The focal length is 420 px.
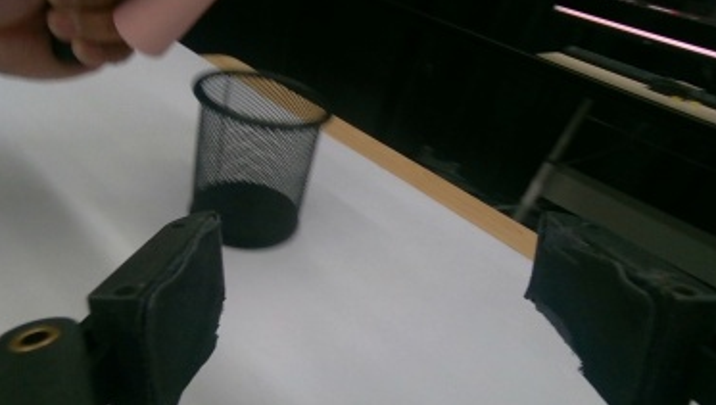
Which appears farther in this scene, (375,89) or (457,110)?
(457,110)

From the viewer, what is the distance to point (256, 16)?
1382 millimetres

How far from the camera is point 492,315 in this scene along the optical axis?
0.31 meters

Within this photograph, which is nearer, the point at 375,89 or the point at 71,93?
the point at 71,93

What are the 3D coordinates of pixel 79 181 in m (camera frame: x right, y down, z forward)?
(-0.204, -0.016, 0.296)

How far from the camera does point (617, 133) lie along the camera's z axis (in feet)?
5.01

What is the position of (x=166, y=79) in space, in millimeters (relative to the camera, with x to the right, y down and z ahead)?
(-229, -147, 488)

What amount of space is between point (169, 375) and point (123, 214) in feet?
0.83

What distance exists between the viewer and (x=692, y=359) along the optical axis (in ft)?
0.21

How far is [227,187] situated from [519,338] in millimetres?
225

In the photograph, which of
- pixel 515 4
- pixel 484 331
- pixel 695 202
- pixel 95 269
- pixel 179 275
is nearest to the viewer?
pixel 179 275

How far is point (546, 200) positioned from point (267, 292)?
1670 millimetres

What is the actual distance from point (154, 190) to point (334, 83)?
4.726ft

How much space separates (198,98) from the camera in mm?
243

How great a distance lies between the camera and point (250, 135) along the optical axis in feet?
0.80

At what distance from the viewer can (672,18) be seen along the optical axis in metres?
1.29

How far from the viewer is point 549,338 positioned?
303 mm

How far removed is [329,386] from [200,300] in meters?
0.16

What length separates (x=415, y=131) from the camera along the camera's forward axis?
6.135 feet

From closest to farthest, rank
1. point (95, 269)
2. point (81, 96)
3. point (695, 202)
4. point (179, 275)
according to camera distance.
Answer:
point (179, 275) → point (95, 269) → point (81, 96) → point (695, 202)

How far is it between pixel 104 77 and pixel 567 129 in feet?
4.86

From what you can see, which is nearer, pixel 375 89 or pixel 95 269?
pixel 95 269

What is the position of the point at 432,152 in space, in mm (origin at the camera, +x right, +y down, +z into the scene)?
(366, -245, 2074)
